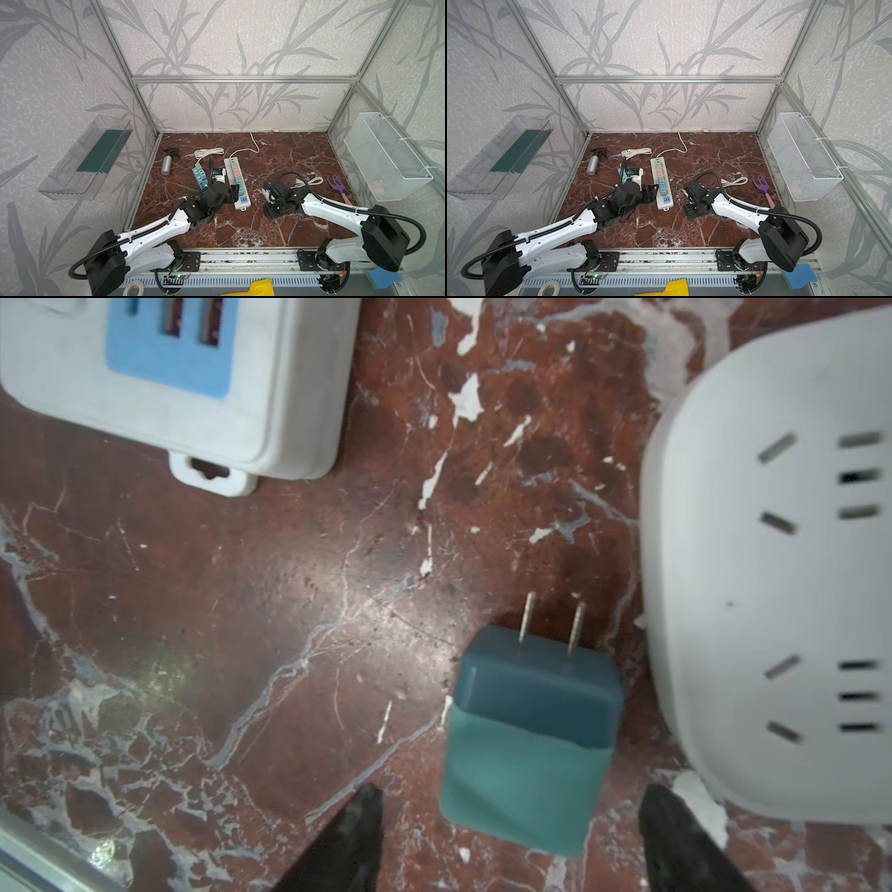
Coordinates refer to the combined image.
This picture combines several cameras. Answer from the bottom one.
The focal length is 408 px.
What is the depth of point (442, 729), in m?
0.132
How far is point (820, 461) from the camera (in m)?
0.078
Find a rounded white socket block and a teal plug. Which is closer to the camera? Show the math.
Rounded white socket block: at (881, 582), depth ≈ 8.0 cm
Teal plug: at (531, 738), depth ≈ 10.1 cm
Compare the depths: 8.0 < 10.1
Answer: rounded white socket block
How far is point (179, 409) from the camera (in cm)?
9.6
